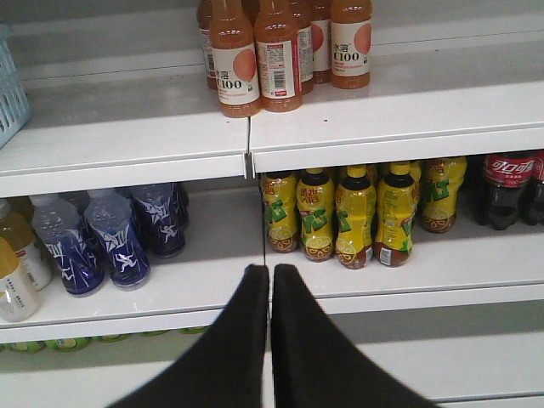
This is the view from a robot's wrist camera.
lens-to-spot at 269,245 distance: 84.6 centimetres.
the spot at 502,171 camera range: 74.7 centimetres.
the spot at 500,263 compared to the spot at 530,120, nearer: The spot at 530,120.
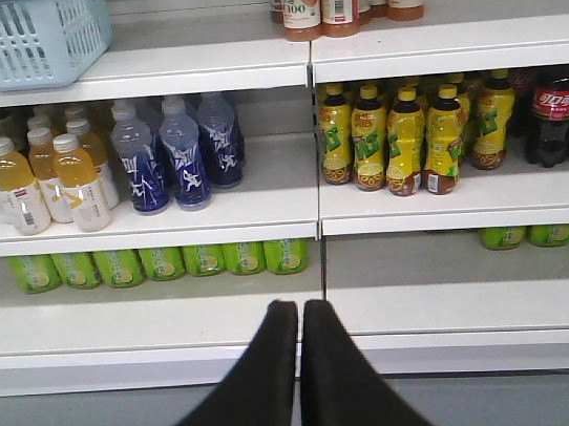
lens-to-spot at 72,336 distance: 103.8 centimetres.
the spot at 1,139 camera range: 89.6 centimetres.
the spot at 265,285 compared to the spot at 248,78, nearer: The spot at 248,78.
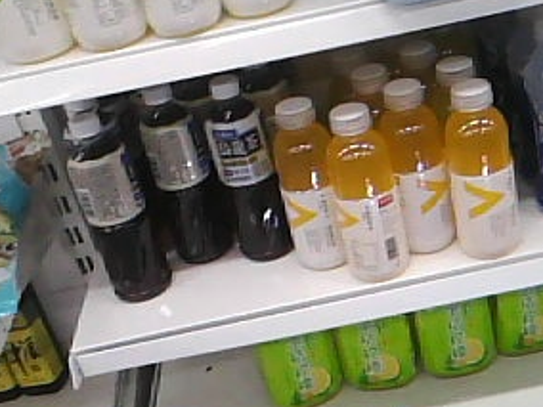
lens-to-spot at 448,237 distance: 99.3 centimetres.
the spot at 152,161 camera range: 104.8 centimetres.
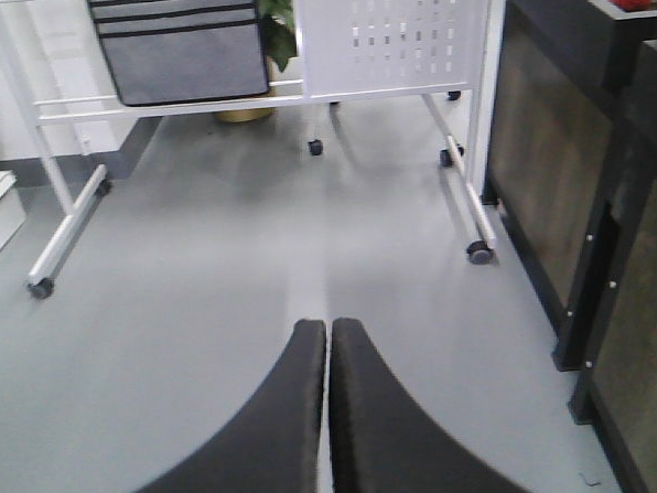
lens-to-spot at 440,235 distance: 164.0 centimetres.
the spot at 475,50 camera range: 142.3 centimetres.
